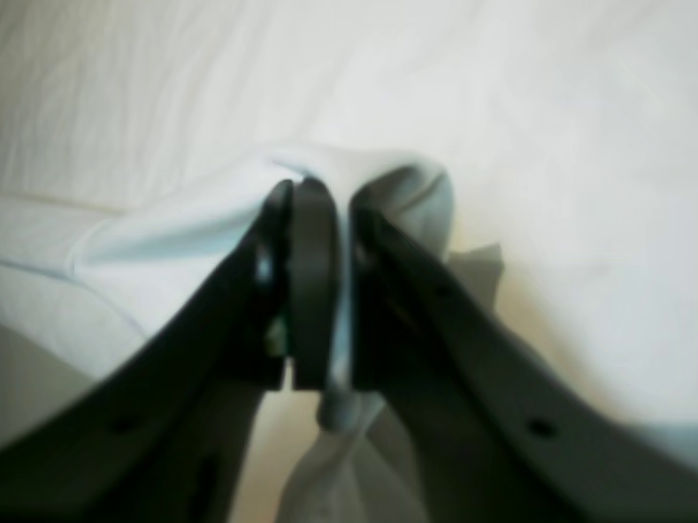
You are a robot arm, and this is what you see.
Measured from the camera, point (533,282) is 16cm away.
As the crow flies, point (634,10) to point (63,384) is 33cm.
Measured point to point, point (173,40) and point (533,282) are 27cm apart.
Subtracting the depth of point (394,113) from that of point (173,40) gives 10cm.
The camera is separated from point (634,10) by 16cm.
Point (116,48) lies at roughly 35cm from the camera.
